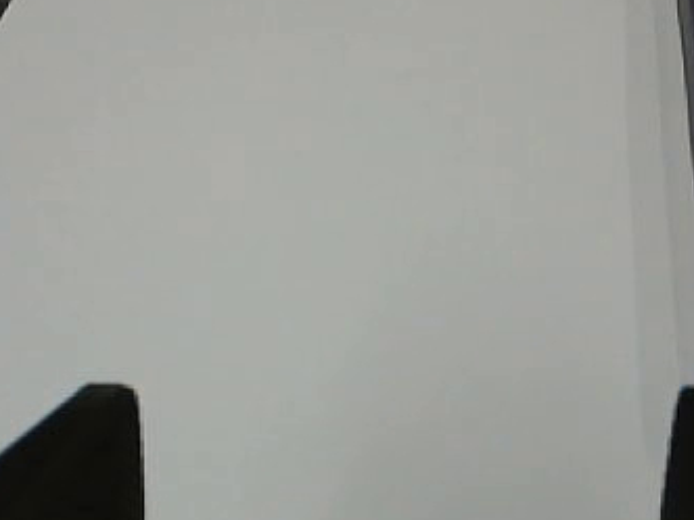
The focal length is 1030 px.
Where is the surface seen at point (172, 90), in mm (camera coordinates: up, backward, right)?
(88, -535, -90)

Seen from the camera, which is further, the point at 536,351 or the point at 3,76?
the point at 3,76

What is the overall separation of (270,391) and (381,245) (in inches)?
3.48

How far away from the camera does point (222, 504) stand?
0.396 metres

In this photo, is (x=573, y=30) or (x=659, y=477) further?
(x=573, y=30)

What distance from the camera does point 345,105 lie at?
0.529 meters

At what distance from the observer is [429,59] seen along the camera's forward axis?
1.806 ft

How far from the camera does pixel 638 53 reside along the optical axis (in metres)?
0.554

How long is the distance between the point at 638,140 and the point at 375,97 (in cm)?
13.7

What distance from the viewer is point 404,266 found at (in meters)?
0.464

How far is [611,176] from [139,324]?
0.233m

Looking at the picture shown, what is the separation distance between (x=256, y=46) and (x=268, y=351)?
0.195m

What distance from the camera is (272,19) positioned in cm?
57.1

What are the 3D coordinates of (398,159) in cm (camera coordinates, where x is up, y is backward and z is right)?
(4.9, -50.5, 2.5)

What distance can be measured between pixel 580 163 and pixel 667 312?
9.3 cm

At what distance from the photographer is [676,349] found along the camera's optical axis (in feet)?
1.431

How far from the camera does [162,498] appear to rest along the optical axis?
39.9 centimetres

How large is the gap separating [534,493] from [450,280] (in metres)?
0.103

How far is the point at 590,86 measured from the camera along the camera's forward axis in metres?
0.537

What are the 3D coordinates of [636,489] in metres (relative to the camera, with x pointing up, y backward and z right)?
(-0.088, -0.398, 0.111)
